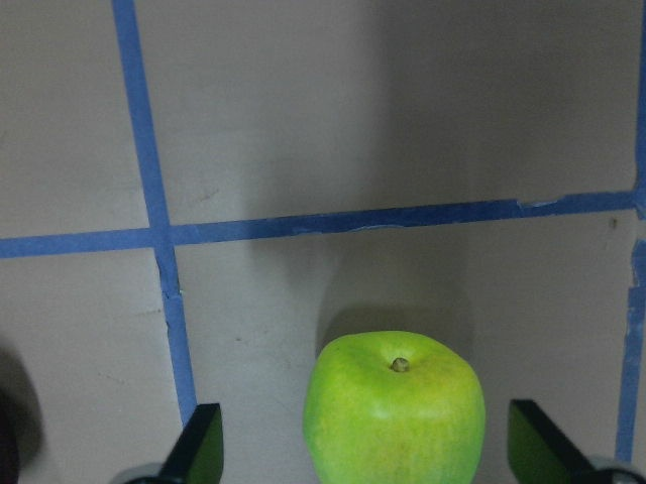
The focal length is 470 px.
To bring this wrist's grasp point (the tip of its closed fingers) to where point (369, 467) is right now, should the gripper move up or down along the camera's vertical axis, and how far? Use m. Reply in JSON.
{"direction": "down", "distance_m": 0.027}

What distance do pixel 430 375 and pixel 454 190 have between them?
0.089 m

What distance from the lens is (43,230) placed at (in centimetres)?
22.8

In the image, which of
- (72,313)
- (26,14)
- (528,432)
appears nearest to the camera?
(528,432)

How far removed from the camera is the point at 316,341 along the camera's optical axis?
0.244 m

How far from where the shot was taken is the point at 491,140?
8.68 inches

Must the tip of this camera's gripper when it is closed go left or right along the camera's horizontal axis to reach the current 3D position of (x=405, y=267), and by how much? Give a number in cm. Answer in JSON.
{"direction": "right", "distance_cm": 2.7}

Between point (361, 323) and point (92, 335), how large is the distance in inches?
5.48

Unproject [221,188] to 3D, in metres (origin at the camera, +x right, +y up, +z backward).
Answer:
(-0.050, 0.027, -0.224)

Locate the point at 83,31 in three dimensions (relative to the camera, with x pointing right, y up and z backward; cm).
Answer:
(-10.8, 9.4, -20.7)

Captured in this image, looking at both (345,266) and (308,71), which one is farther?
(345,266)

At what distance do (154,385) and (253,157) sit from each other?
0.435 feet

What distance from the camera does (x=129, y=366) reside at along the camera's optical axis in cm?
24.6

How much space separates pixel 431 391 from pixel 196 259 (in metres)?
0.127

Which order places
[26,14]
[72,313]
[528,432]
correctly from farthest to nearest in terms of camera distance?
[72,313] > [26,14] > [528,432]

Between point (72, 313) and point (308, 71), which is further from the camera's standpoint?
point (72, 313)

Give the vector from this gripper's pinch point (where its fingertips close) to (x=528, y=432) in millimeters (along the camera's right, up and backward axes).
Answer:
(43, 5, 31)

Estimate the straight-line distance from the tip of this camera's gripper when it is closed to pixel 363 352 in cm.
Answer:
4.4

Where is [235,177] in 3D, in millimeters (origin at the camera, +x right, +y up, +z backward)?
(-43, 31, -223)

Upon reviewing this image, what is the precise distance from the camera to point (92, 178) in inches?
8.75

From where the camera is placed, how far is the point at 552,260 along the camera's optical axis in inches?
9.28

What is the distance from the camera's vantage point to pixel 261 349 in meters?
0.245

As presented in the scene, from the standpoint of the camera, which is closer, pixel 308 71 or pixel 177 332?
pixel 308 71

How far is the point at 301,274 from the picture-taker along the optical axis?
9.27 inches

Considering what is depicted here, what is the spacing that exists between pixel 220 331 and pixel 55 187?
0.106m

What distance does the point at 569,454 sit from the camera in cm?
11.2

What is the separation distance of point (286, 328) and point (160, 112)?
0.121m
